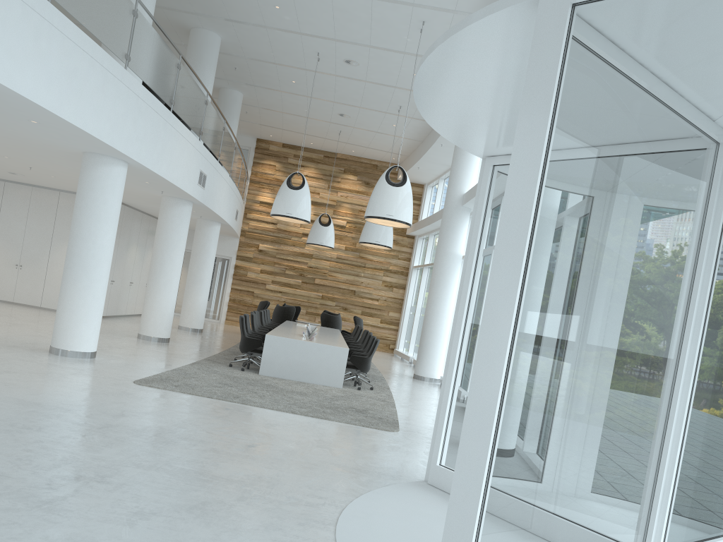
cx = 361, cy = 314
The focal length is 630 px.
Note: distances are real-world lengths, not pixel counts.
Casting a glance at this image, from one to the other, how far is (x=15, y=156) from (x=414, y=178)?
1320cm

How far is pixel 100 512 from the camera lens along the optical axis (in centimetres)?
392

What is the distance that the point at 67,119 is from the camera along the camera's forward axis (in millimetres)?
7454

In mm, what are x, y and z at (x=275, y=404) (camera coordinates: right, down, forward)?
(-1165, 1228, 8505)

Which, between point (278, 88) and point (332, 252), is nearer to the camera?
point (278, 88)

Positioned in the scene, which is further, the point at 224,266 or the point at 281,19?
the point at 224,266

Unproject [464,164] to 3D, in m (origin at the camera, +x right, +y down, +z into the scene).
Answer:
(2.45, -3.59, 14.95)

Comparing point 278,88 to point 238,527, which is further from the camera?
point 278,88

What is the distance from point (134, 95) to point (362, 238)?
774 centimetres

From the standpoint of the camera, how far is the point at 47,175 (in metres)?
13.4

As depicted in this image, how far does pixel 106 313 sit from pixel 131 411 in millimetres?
11032

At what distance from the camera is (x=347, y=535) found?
4.25 m

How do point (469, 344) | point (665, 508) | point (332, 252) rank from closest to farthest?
point (665, 508), point (469, 344), point (332, 252)

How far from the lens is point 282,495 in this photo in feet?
15.9

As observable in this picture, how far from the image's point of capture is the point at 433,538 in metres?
4.47

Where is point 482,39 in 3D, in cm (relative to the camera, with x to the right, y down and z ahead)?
(67, -152, 346)

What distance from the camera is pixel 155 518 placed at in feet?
13.0

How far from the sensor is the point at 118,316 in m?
17.7

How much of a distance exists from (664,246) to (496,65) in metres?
1.84

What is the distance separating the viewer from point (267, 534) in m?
4.03

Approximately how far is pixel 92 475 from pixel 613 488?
3.63m

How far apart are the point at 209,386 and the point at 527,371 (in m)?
6.95

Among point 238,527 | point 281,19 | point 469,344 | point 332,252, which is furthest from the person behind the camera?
point 332,252
